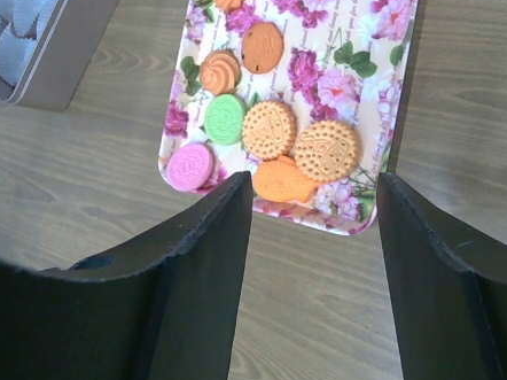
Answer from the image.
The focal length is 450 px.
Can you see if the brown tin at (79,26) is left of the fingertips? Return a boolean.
True
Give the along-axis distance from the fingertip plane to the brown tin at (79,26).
Roughly 30.7 centimetres ahead of the tips.
